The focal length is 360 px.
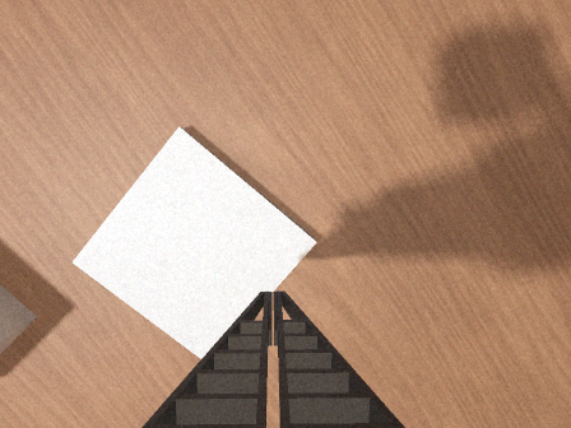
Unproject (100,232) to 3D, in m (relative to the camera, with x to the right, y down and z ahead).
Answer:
(-0.086, 0.009, 0.164)

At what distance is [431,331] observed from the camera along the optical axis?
188 mm

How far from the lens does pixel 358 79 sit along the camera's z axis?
0.544 feet

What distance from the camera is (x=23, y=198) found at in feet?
0.552

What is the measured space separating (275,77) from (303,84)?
0.013 m

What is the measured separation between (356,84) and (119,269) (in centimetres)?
14.1

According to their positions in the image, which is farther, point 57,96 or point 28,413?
point 28,413

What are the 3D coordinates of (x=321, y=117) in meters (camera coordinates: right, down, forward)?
(0.017, -0.045, 0.168)

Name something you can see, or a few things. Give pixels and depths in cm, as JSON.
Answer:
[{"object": "tile", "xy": [193, 245], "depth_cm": 16.7}]

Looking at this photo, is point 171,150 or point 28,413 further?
point 28,413

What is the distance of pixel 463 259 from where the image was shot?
18.2 centimetres

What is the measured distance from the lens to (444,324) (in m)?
0.187

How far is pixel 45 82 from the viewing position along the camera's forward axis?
0.160 metres

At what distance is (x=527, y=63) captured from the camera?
16.8 cm

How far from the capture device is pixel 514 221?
18.0cm

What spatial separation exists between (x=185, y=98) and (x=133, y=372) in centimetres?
14.2

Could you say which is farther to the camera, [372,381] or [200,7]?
[372,381]

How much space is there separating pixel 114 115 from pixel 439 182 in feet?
0.517
